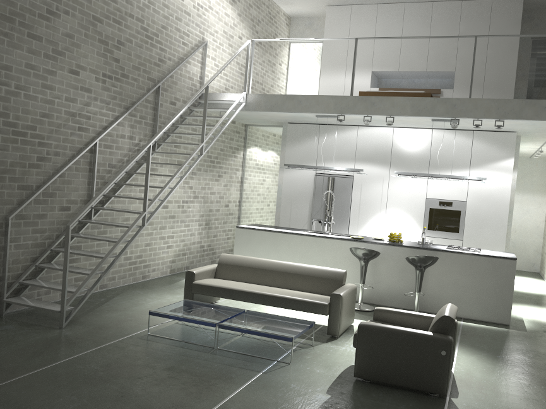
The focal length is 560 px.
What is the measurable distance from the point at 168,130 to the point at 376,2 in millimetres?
6225

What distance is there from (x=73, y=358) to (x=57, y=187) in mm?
2679

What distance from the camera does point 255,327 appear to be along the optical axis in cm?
575

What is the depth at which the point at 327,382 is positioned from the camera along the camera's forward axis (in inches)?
199

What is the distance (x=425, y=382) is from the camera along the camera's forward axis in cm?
493

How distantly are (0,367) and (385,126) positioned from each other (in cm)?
795

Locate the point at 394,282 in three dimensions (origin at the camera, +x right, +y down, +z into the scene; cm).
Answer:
(186, 120, 862)

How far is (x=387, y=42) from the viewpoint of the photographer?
41.4 feet

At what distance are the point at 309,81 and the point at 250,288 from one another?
839 cm

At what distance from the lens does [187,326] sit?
6540 millimetres

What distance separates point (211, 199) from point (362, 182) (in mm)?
2948

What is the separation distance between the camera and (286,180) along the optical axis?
11.2 meters

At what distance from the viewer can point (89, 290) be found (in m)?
6.39

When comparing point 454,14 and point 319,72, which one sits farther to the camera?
point 319,72

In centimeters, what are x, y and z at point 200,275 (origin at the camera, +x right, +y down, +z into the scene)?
(-95, 94, 734)

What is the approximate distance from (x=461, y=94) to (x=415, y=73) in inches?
46.3

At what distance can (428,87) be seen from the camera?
43.0ft

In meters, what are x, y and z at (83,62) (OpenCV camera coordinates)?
(-2.47, -1.84, 7.24)

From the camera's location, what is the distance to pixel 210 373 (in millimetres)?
5017

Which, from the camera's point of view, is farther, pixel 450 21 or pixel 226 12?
pixel 450 21

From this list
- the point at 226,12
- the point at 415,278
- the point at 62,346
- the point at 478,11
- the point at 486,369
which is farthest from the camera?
the point at 478,11

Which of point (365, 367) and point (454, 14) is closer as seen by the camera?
point (365, 367)

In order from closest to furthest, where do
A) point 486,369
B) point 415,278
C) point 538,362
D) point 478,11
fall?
point 486,369 → point 538,362 → point 415,278 → point 478,11
